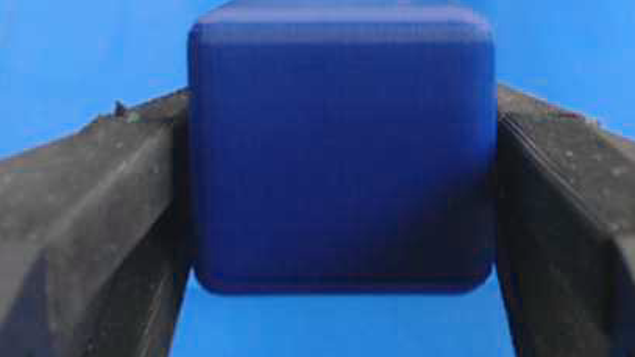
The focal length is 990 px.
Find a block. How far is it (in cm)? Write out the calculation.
Position in the image: (340, 144)
Endpoints: (191, 145), (495, 145)
Span in the image = 495 − 191 = 304 px
Real span ≈ 4.1 cm
Distance from the camera = focal length × real span / span in the image = 990 × 4.1 / 304 = 13.4 cm
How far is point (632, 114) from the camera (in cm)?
51.2
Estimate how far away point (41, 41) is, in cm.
52.1
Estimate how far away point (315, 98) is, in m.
0.134
